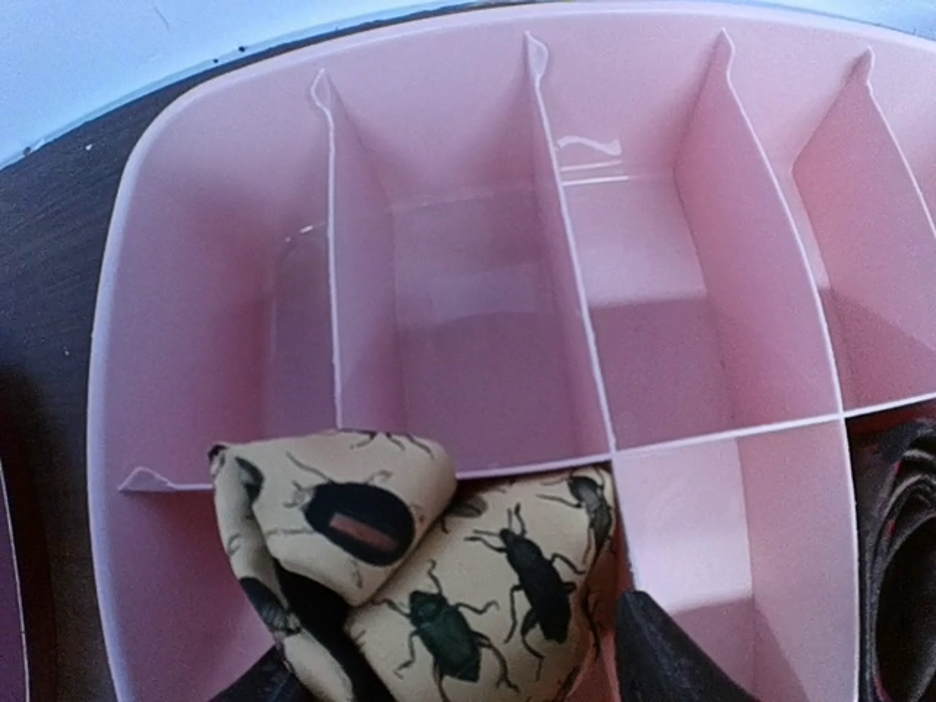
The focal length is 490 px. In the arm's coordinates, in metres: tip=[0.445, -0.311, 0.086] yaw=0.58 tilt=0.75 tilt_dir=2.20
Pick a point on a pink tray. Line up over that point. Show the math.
Pink tray: at (707, 247)
Where the gripper would land: (486, 616)
Error right in the image ≈ 0.082 m
Error up in the image ≈ 0.116 m
Image right, in the arm's axes = (cos(yaw), sin(yaw)) = (cos(0.58), sin(0.58)) = (0.836, 0.548)
Image up, in the arm's axes = (-sin(yaw), cos(yaw)) = (-0.548, 0.836)
Move = error right × image right + error up × image up = 0.082 × (0.836, 0.548) + 0.116 × (-0.548, 0.836) = (0.005, 0.142) m
New position = tip + move = (0.445, -0.311) + (0.005, 0.142) = (0.450, -0.169) m
Length of the move = √(0.005² + 0.142²) = 0.142 m
Lined up before moving (within 0.02 m)? 0.142 ≥ 0.02, so no
